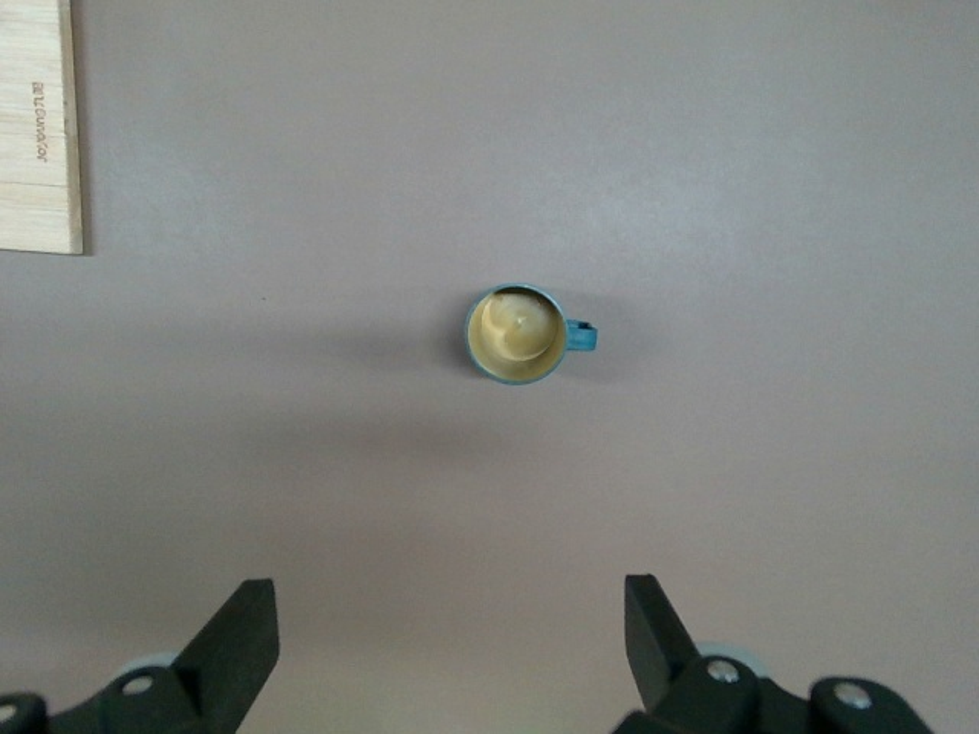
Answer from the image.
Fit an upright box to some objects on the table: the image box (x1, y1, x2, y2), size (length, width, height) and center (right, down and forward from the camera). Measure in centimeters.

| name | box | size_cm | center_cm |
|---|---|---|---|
| blue mug | [465, 283, 597, 385] | [10.3, 9.1, 5.0] | [2.9, -3.3, 53.8] |

